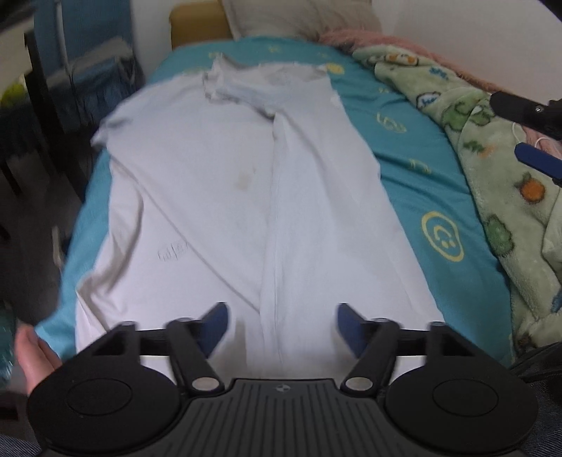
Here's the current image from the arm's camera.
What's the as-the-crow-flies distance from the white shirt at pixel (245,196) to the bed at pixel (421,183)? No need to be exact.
Approx. 28cm.

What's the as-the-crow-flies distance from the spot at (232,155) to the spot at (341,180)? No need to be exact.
Approx. 15cm.

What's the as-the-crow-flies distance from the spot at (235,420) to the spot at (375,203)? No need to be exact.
Approx. 30cm.

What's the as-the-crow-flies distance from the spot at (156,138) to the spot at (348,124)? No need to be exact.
Approx. 31cm.

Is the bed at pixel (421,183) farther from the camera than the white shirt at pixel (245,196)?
Yes.

